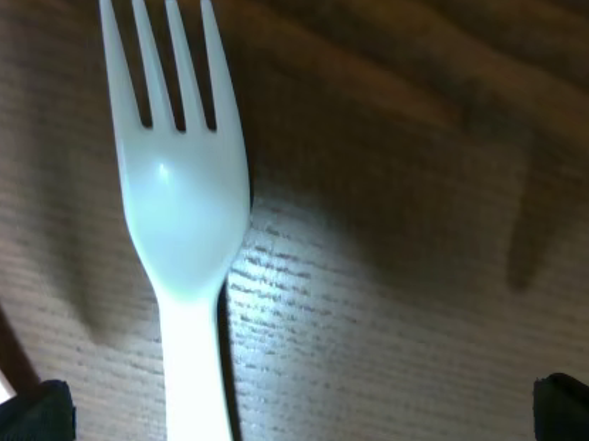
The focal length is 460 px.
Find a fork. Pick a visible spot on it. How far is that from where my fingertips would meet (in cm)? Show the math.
Where the fingertips would meet: at (309, 399), depth ≈ 9.5 cm
Fork: at (183, 166), depth ≈ 9.3 cm
Ahead = object depth - fingertip depth = 9.3 - 9.5 = -0.2 cm
Right of the fingertips ≈ -2.5 cm
Down from the fingertips ≈ -4.8 cm
Total distance = √(ahead² + right² + down²) = √((-0.2)² + (-2.5)² + (-4.8)²) = 5.4 cm
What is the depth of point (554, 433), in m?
0.087
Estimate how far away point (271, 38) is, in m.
0.087
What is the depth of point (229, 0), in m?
0.084
